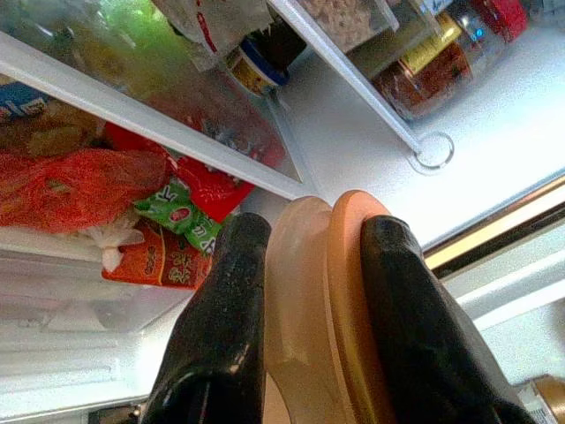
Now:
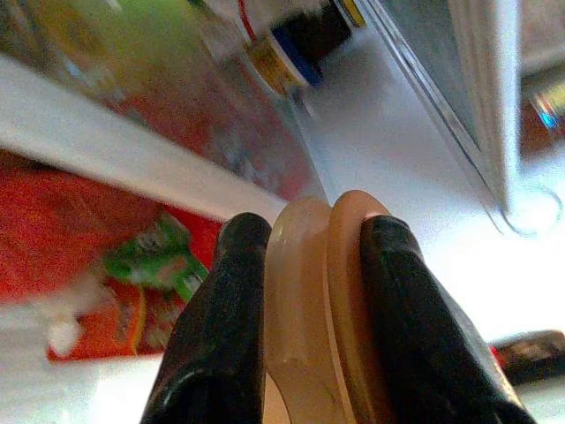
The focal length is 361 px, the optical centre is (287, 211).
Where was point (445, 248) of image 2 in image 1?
[384, 191]
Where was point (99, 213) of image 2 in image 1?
[129, 172]
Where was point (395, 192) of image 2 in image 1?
[347, 156]
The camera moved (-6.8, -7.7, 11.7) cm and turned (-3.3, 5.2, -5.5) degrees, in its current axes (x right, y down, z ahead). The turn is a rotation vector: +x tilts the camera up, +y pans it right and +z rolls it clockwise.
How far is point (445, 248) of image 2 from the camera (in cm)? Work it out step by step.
Match in image 1: (384, 191)
Lens distortion: small
Without the rotation = (384, 191) rotated by (3.3, -5.2, 5.5) degrees = (352, 178)
Parallax in x = 352 - 445 = -93 px
Pixels from centre = 352 - 287 = 65 px
Depth = (focal length · move right - pixels from centre · move ahead) / parallax = (361 · (-6.8) - 65 · 11.7) / (-93) = (-2454.8 - 760.5) / (-93) = -3215.3 / (-93) = 34.6 cm
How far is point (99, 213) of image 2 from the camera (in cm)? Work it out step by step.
Match in image 1: (129, 172)
Lens distortion: small
Without the rotation = (129, 172) rotated by (3.3, -5.2, 5.5) degrees = (92, 131)
Parallax in y = 131 - 213 = -82 px
Pixels from centre = 131 - 211 = -80 px
Depth = (focal length · move down - pixels from centre · move ahead) / parallax = (361 · (-7.7) - (-80) · 11.7) / (-82) = (-2779.7 - (-936)) / (-82) = -1843.7 / (-82) = 22.5 cm
